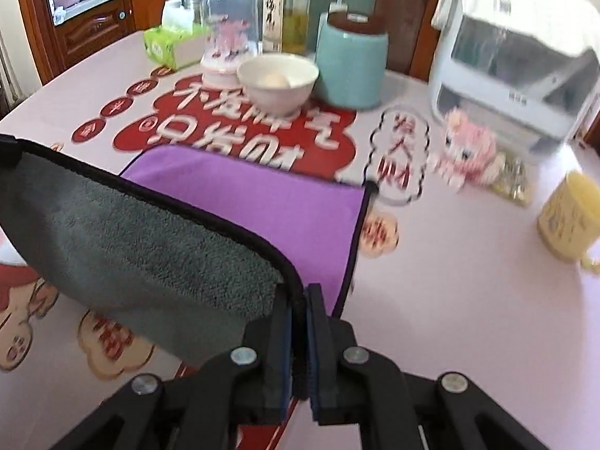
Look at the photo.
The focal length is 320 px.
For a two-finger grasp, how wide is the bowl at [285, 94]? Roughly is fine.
96 millimeters
